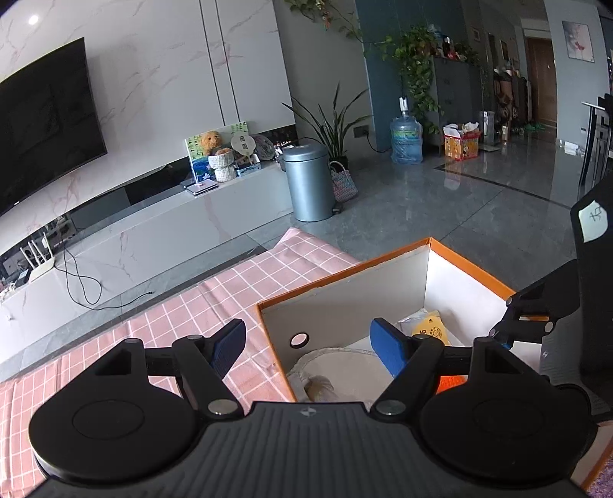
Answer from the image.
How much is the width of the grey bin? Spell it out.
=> twenty-three centimetres
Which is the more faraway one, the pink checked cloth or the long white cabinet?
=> the long white cabinet
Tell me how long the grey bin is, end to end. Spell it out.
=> forty-two centimetres
